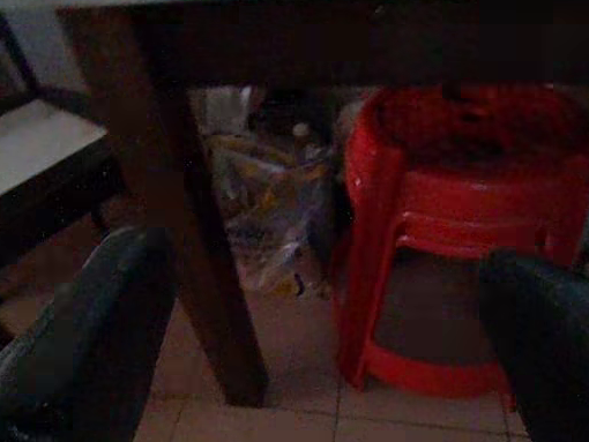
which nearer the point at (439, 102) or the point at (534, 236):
point at (534, 236)
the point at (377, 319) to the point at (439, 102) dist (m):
0.332
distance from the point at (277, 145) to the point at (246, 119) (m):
0.135
